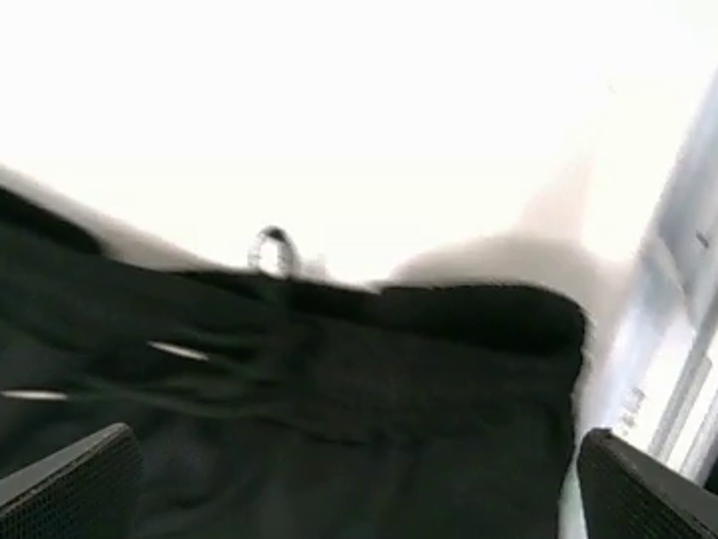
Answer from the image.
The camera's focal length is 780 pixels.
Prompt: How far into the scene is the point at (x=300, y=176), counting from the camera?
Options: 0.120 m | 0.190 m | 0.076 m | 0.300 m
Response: 0.300 m

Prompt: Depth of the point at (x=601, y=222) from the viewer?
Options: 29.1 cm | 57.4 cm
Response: 29.1 cm

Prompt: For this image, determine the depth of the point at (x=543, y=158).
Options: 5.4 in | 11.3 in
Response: 11.3 in

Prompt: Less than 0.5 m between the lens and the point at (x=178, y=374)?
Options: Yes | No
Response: Yes

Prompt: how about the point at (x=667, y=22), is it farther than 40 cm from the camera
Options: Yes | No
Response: No

